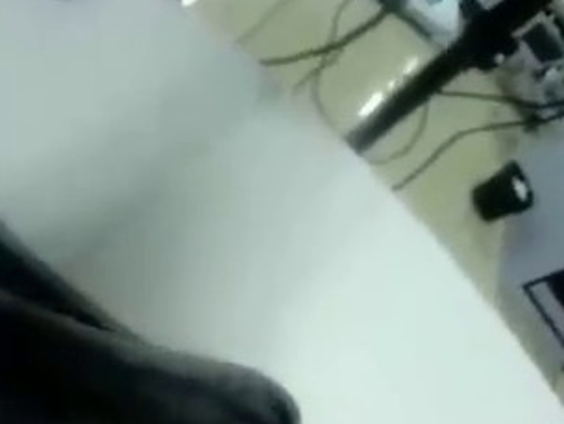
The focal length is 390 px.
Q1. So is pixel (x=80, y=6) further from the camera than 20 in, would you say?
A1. no

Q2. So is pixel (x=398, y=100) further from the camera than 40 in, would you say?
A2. no

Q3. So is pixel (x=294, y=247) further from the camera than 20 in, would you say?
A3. no

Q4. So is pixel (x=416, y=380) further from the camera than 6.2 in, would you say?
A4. yes

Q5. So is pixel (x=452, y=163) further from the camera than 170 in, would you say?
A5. no

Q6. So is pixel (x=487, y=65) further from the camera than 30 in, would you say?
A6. no

